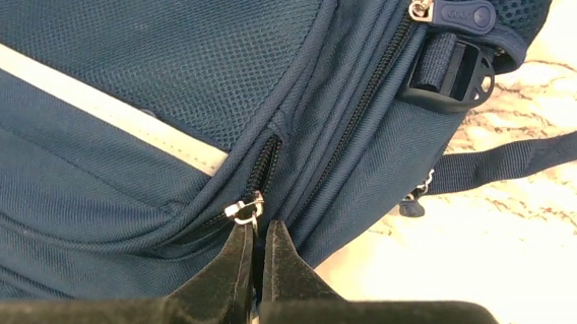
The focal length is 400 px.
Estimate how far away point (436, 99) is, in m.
0.159
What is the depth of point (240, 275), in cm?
9.3
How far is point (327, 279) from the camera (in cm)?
25.1
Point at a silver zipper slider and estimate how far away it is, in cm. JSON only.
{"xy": [244, 213], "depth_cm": 13.4}
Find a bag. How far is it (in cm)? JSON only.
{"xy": [153, 81], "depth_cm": 14.5}
